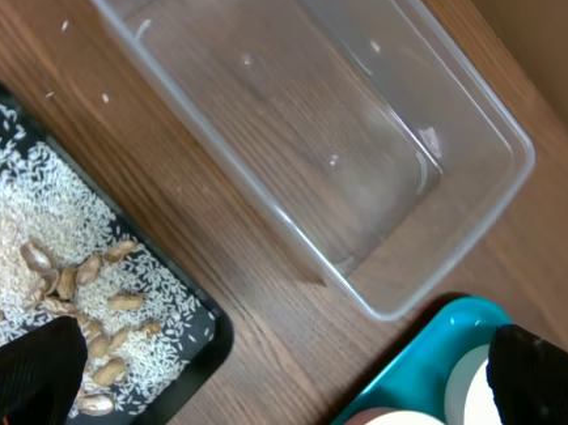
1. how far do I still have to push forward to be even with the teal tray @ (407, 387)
19 centimeters
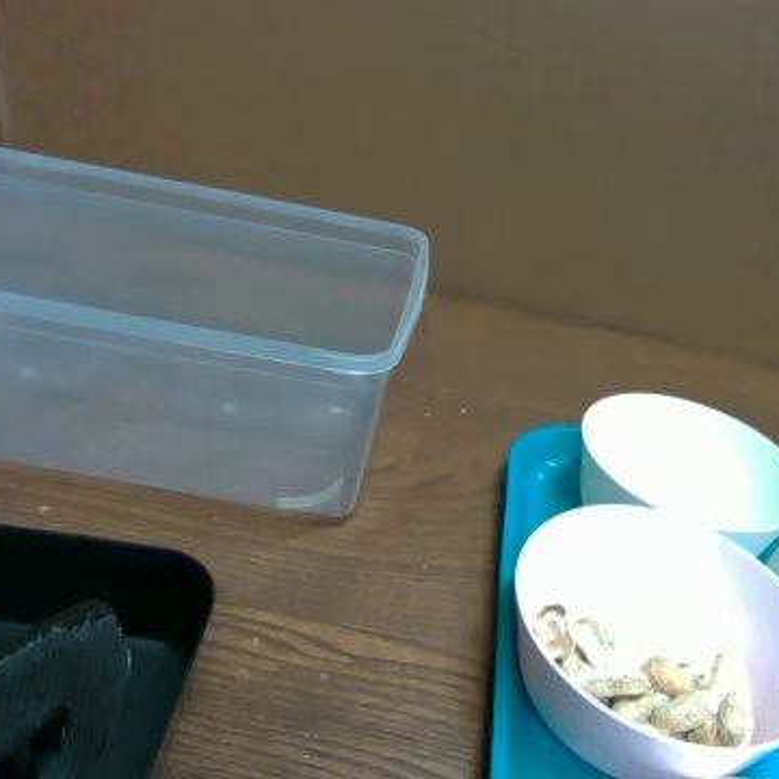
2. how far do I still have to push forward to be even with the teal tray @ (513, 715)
12 centimeters
